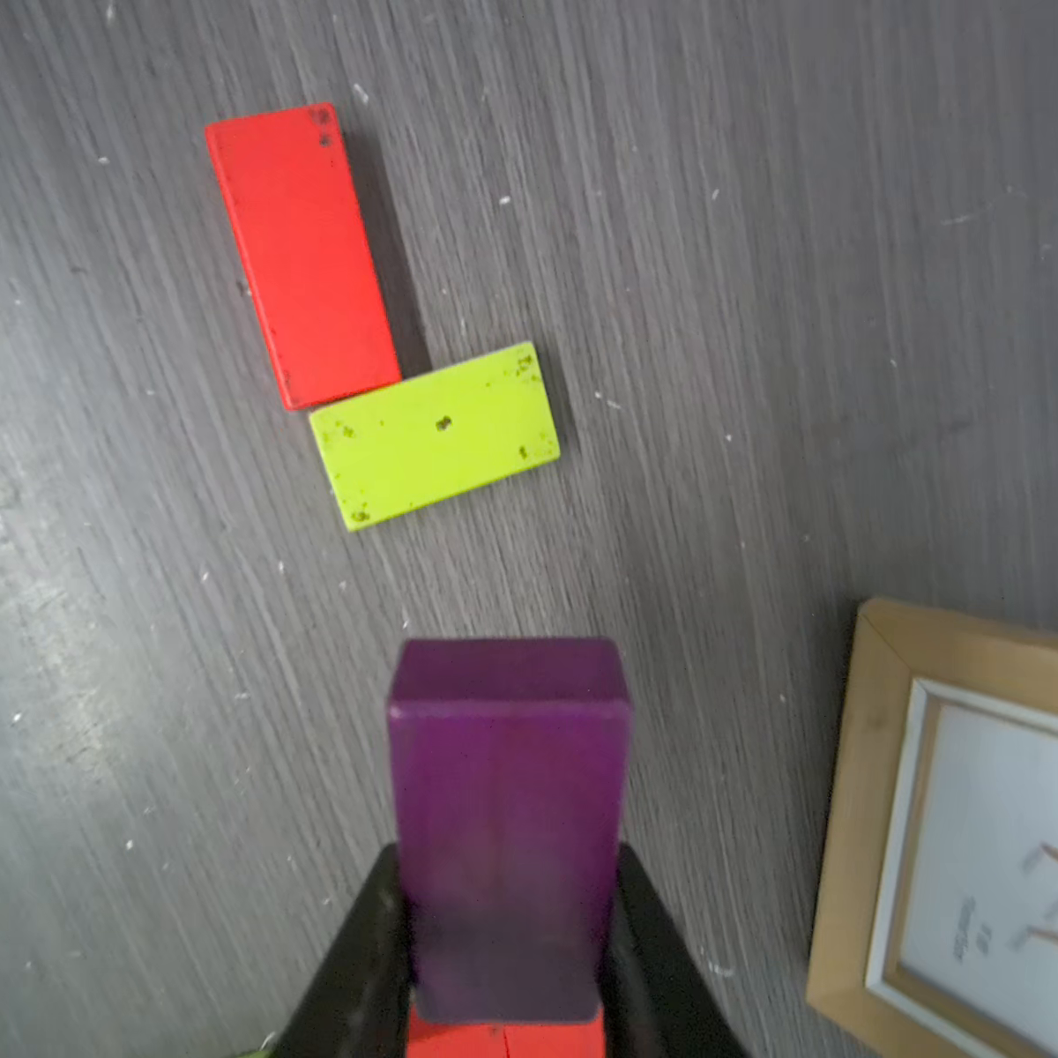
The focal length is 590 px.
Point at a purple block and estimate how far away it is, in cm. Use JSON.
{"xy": [506, 714], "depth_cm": 7.0}
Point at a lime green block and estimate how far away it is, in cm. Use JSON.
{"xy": [459, 428], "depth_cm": 15.5}
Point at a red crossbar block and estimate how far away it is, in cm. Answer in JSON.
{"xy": [283, 170], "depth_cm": 14.0}
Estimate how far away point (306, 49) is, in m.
0.150
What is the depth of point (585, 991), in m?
0.086
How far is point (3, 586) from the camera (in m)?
0.151
